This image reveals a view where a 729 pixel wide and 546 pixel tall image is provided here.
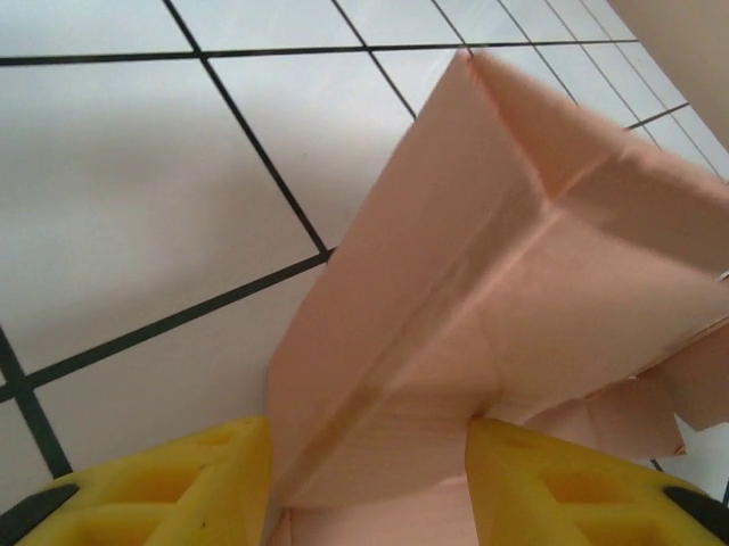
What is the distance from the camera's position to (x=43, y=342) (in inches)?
4.50

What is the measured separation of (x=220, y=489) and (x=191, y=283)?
8.7 centimetres

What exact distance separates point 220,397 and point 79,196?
2.93 inches

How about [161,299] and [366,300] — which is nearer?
[366,300]

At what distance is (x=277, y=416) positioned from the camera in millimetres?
121

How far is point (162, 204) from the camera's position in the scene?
0.483 feet

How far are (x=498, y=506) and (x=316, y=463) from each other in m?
0.04

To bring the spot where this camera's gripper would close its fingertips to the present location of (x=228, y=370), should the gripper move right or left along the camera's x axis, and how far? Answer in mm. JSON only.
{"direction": "left", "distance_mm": 41}

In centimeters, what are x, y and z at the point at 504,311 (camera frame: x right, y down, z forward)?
(2.1, 0.5, 6.7)

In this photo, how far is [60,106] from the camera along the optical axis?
0.14 meters

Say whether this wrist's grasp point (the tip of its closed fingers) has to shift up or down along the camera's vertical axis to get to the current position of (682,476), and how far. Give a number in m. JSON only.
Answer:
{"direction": "down", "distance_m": 0.065}

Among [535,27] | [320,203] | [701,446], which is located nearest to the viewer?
[320,203]

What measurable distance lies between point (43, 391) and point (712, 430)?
0.31 m

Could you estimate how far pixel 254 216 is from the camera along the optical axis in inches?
6.41

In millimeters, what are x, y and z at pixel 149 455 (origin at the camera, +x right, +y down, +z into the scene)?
(-35, 30, 73)

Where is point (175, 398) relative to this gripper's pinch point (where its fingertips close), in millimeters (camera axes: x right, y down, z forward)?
(-53, 0, 30)

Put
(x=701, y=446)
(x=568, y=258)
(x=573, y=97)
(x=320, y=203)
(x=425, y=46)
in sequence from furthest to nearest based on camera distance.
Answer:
(x=573, y=97)
(x=425, y=46)
(x=701, y=446)
(x=320, y=203)
(x=568, y=258)

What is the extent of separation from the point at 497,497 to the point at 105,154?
0.486 ft

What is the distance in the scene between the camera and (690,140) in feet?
1.58

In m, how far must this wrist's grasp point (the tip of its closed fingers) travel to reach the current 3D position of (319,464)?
0.01

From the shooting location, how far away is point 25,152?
13.3 centimetres

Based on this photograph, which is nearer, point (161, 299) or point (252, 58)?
point (161, 299)

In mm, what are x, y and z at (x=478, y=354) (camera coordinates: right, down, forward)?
(19, 13, 75)

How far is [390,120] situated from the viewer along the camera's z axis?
0.23 metres

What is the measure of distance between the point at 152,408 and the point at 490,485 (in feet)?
0.29

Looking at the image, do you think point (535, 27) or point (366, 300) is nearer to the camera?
point (366, 300)

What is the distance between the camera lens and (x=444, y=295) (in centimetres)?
6.7
